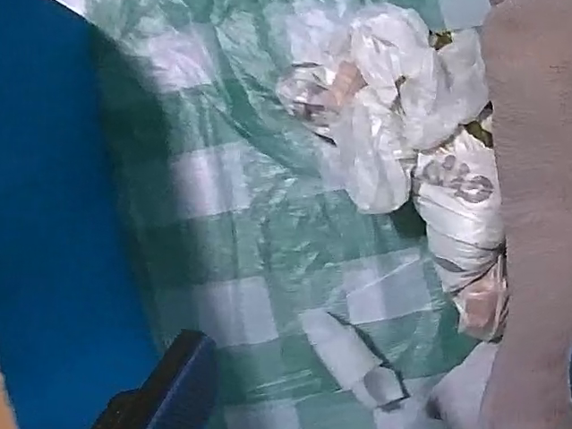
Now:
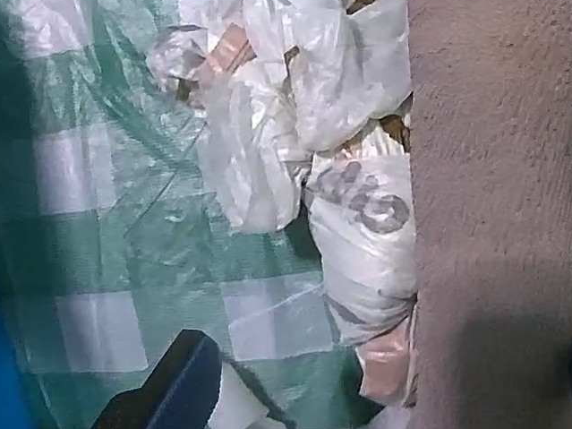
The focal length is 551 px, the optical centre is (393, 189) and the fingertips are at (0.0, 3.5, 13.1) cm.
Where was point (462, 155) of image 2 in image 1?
[527, 147]
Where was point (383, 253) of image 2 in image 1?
[477, 216]
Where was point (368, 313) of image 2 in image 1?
[467, 263]
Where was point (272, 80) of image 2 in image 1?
[384, 101]
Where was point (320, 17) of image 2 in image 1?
[418, 54]
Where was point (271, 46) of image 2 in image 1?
[381, 77]
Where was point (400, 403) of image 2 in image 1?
[490, 337]
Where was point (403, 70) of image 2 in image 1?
[478, 89]
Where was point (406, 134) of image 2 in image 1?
[486, 135]
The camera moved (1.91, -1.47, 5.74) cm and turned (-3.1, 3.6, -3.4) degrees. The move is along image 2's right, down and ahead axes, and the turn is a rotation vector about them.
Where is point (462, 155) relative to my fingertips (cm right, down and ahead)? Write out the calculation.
Match in image 1: (527, 147)
Lens distortion: too large to triangulate
Depth by eye ~ 11.0 cm
Right of the camera = (x - centre x) * depth / focal length = (462 - 393) * 11.0 / 551 = 1.4 cm
Down from the camera = (y - centre y) * depth / focal length = (155 - 189) * 11.0 / 551 = -0.7 cm
From the fingertips = (right, down, depth) - fingertips = (1.4, -0.7, 11.0) - (0.0, 3.5, 13.1) = (1.4, -4.2, -2.1) cm
Between the fingers? no
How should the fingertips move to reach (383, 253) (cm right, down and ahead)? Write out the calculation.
Match in image 1: (477, 216)
Lens distortion: small
Without the rotation = (477, 216) rotated by (3.1, -3.6, 3.4) degrees = (441, 190)
Disparity in y = 190 - 253 = -63 px
Pixels from centre = 190 - 189 = 1 px
Depth = (focal length * move down - pixels from centre * move ahead) / disparity = (551 * (-1.47) - 1 * 5.74) / (-63) = (-809.97 - 5.74) / (-63) = -815.71 / (-63) = 12.9 cm
Right of the camera = (x - centre x) * depth / focal length = (383 - 393) * 12.9 / 551 = -0.2 cm
Down from the camera = (y - centre y) * depth / focal length = (253 - 189) * 12.9 / 551 = 1.5 cm
From the fingertips = (right, down, depth) - fingertips = (-0.2, 1.5, 12.9) - (0.0, 3.5, 13.1) = (-0.2, -2.0, -0.2) cm
Between the fingers? no
